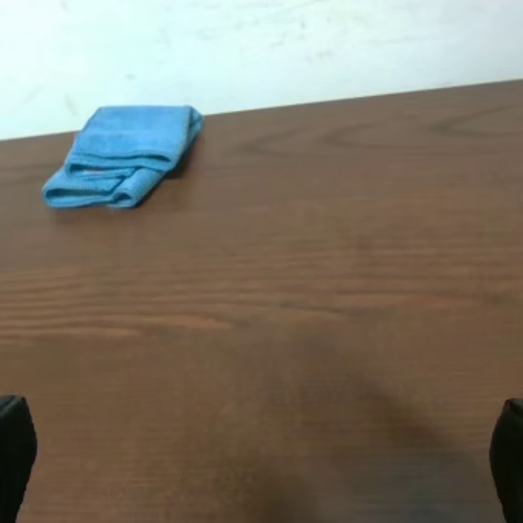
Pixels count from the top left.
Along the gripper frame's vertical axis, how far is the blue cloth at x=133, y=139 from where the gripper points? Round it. Down: 5 centimetres
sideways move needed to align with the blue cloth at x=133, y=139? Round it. Left: 12 centimetres
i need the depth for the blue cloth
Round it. 49 centimetres
